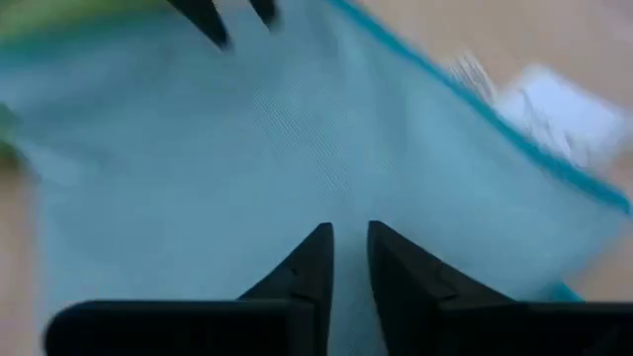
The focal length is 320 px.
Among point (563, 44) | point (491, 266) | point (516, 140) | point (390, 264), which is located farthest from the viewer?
point (563, 44)

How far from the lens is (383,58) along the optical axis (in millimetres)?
158

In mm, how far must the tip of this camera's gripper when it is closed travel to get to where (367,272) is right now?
17

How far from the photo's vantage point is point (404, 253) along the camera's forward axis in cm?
7.9

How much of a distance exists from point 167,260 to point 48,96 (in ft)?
0.343

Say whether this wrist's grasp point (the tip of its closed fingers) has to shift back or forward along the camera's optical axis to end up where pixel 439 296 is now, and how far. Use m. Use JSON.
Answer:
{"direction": "back", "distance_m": 0.050}

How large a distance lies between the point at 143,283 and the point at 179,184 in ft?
0.137

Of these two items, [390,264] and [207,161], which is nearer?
[390,264]

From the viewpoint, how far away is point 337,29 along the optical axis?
16.5 cm

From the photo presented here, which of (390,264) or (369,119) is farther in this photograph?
(369,119)

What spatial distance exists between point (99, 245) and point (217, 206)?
0.052 metres

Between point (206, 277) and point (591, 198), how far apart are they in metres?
0.146

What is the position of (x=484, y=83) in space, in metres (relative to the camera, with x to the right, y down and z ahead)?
(0.077, -0.045, 0.149)

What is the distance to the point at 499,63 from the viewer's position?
0.153 metres

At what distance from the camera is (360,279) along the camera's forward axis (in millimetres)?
114

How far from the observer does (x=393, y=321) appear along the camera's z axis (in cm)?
8.0

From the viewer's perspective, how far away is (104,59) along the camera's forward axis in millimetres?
158

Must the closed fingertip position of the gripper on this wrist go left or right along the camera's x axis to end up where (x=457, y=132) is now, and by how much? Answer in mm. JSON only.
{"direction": "right", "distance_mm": 49}

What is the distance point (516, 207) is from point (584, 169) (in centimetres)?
3.2

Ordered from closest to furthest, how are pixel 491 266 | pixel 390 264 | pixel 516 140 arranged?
pixel 390 264 < pixel 491 266 < pixel 516 140

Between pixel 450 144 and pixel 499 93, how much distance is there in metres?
0.039

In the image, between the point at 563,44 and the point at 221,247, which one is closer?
the point at 221,247

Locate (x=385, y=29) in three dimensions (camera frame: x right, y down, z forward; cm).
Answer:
(3.6, -8.1, 17.2)

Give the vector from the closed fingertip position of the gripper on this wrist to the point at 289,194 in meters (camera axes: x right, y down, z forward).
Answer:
(-0.022, -0.012, 0.023)

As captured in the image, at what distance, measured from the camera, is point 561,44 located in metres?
0.154

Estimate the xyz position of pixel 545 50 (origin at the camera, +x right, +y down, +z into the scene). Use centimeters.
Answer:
(11.0, -6.2, 15.3)

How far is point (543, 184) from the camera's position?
0.121 metres
